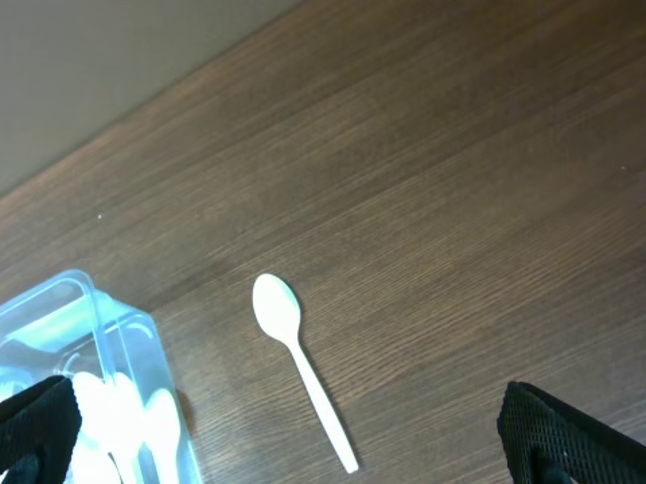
the point at (x=514, y=343) depth (from camera) - 325 mm.
camera range to the point at (x=163, y=342) - 380 mm.
the point at (x=583, y=344) observed depth - 316 mm.
the point at (x=438, y=31) vs the point at (x=603, y=92) depth delta - 58 mm.
measured depth of the point at (x=288, y=292) - 370 mm.
distance from camera to the point at (x=131, y=338) - 383 mm.
the point at (x=438, y=31) ↔ the point at (x=583, y=344) distance - 310 mm.
